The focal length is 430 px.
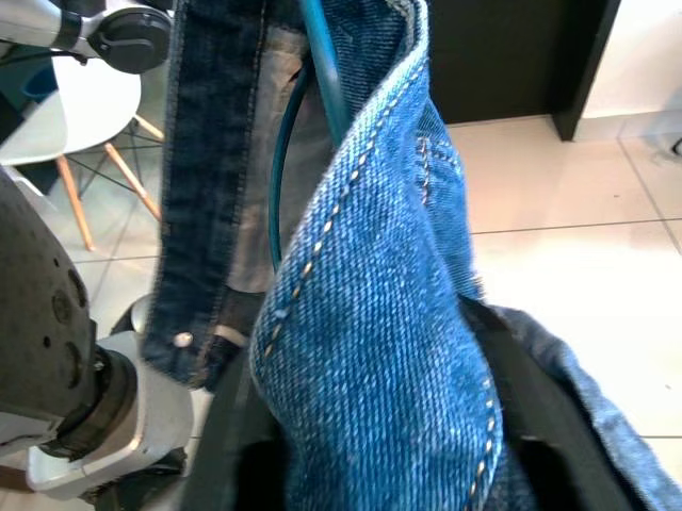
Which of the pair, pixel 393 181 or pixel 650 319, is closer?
pixel 393 181

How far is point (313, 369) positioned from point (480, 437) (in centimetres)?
2.6

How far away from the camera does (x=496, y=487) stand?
6.1cm

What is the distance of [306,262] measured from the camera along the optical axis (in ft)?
0.196

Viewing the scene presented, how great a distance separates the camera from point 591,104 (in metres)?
1.074

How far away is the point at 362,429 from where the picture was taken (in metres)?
0.062

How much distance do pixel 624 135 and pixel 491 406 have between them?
4.305 feet

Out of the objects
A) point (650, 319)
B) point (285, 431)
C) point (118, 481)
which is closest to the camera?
point (285, 431)

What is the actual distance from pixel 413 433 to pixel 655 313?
44.52 inches

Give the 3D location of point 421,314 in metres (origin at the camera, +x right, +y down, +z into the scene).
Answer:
(0.013, 0.011, 0.069)

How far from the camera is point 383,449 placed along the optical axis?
6.3 centimetres

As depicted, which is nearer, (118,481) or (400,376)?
(400,376)

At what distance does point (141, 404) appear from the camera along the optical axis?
12.01 inches

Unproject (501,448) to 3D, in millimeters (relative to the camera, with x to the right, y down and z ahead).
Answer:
(23, 28, 60)

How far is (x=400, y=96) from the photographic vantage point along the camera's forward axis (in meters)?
0.076

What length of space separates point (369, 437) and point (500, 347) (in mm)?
25

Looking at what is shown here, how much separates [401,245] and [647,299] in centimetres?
113.1

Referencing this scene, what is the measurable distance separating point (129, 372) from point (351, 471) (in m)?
0.300

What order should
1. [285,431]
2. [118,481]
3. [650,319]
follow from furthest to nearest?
[650,319] > [118,481] > [285,431]

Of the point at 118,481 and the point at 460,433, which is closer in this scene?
the point at 460,433

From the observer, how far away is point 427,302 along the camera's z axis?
71 millimetres

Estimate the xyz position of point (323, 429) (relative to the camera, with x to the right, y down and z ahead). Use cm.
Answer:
(-0.2, 2.5, 5.9)

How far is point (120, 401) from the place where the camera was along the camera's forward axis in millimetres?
296
